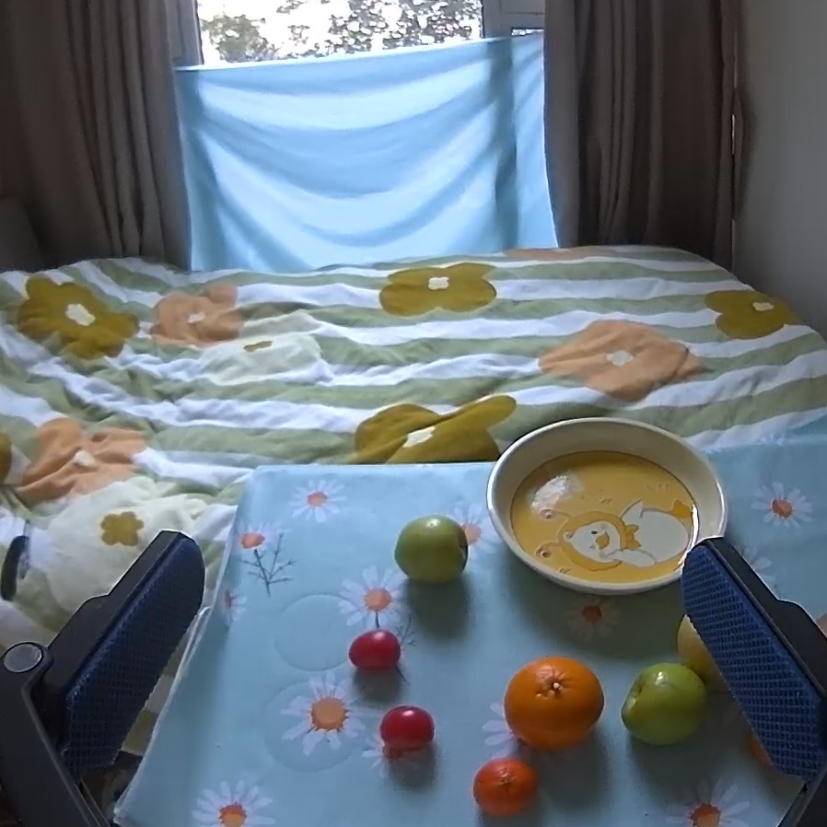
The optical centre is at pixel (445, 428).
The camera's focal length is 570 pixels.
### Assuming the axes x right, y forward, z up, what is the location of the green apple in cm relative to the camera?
-1.0, 39.8, -12.5

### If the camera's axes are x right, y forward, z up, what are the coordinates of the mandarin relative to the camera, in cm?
3.3, 25.2, -22.8

